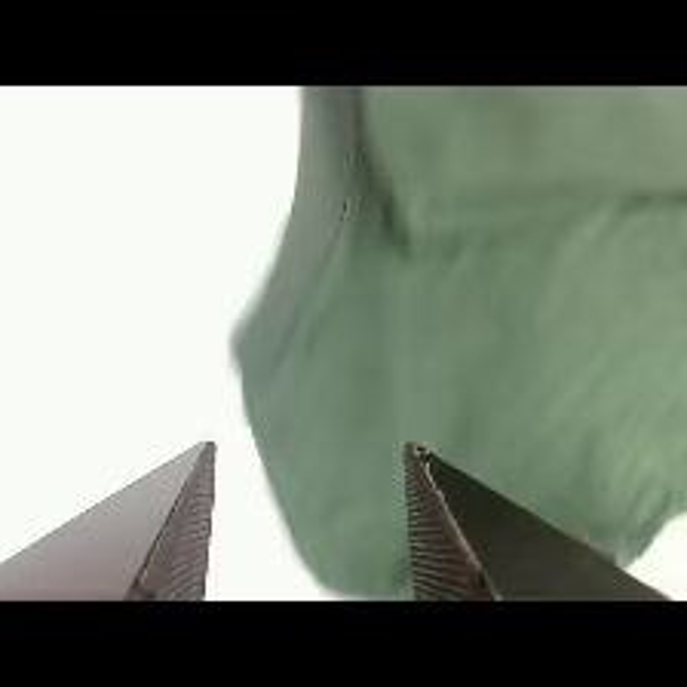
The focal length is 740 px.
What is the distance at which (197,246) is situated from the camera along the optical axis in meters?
0.273

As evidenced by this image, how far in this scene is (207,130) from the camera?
25.7 centimetres

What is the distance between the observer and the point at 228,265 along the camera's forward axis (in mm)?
282

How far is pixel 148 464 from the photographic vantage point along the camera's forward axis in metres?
0.299

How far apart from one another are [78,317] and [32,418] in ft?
0.136

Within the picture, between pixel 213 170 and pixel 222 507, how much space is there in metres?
0.148

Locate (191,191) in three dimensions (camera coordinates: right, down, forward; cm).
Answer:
(-4.6, -5.9, 26.3)

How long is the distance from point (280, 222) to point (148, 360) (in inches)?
2.89

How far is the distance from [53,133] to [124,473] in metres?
0.134

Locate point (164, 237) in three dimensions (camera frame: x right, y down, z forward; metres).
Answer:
(-0.056, -0.042, 0.265)

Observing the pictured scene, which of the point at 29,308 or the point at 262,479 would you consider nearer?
the point at 29,308

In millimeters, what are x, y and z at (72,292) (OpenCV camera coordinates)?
(-86, -22, 256)

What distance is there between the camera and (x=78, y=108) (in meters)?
0.234

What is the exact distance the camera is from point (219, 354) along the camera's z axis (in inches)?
11.62

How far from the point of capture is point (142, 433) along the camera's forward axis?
0.294m

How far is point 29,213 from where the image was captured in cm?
24.0

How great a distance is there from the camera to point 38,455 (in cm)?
27.4

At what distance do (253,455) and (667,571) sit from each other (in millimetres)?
414

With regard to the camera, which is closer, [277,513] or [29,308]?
[29,308]

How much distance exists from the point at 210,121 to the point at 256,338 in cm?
8.8

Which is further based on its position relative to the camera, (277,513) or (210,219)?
(277,513)
